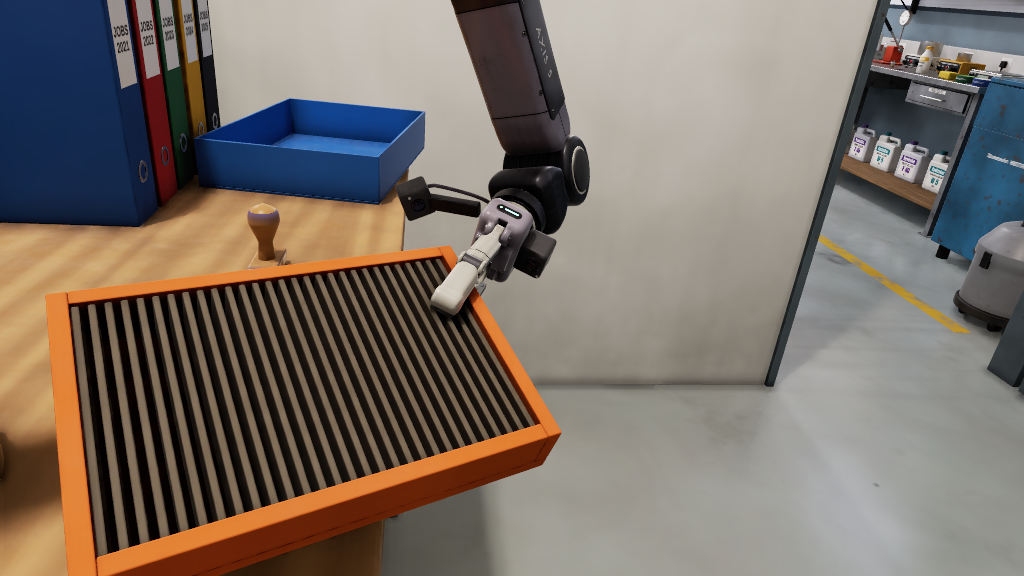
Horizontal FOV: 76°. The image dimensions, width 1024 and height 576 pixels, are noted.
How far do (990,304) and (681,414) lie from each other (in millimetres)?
1679

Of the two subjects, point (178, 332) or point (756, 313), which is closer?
point (178, 332)

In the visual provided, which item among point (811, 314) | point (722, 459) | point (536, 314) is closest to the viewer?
point (722, 459)

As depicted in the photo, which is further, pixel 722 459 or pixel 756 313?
pixel 756 313

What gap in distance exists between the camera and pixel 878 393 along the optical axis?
89.46 inches

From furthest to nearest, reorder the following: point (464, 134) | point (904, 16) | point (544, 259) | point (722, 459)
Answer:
point (904, 16)
point (722, 459)
point (464, 134)
point (544, 259)

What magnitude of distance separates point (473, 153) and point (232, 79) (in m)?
0.631

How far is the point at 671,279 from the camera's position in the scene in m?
2.032

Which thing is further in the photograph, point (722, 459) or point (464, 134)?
point (722, 459)

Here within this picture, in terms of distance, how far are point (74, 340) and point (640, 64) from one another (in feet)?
5.418

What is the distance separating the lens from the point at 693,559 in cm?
152.8

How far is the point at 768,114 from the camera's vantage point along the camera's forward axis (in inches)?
72.43

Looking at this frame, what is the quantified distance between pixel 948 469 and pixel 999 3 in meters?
3.809

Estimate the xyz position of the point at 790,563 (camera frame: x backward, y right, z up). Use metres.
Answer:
(-1.543, 0.658, -0.651)

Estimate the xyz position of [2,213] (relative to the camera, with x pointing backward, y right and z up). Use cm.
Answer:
(-75.3, -58.8, 8.6)

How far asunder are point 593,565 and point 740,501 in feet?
1.581

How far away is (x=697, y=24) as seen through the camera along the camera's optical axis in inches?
67.33

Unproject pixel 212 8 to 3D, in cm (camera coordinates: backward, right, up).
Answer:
(-155.6, -71.4, 66.6)

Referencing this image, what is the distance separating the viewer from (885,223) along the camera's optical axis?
163.39 inches

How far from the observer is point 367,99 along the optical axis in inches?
66.51

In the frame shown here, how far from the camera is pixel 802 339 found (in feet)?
8.511

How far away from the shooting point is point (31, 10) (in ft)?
2.200

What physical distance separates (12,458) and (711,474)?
5.545 ft
